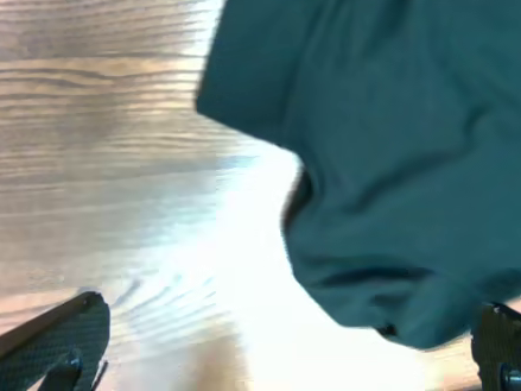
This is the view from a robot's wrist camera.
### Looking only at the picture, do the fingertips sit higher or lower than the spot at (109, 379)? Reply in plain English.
The fingertips are higher in the picture.

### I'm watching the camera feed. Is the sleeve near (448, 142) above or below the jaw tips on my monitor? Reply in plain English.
In the picture, the sleeve near (448, 142) is above the jaw tips.

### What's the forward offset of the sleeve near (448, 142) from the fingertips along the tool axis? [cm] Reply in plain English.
Looking down the gripper's axis, the fingertips are behind the sleeve near (448, 142) by 20.8 centimeters.

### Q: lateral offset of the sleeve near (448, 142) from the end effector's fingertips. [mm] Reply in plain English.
Compared with the fingertips, the sleeve near (448, 142) sits off to the side by 120 millimeters right.

